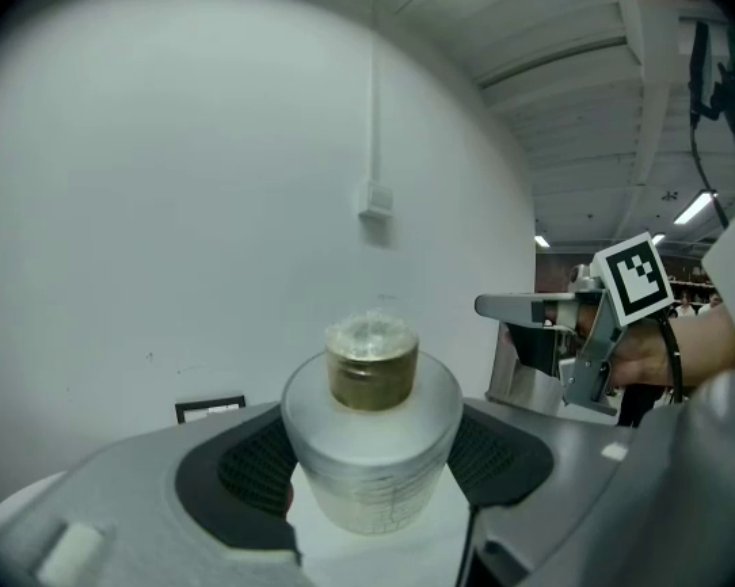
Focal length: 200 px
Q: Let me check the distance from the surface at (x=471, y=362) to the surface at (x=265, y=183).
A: Straight line: 111.9 centimetres.
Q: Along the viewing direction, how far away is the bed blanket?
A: I'd need a view that shows the bed blanket, and this one doesn't.
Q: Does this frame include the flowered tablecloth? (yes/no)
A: No
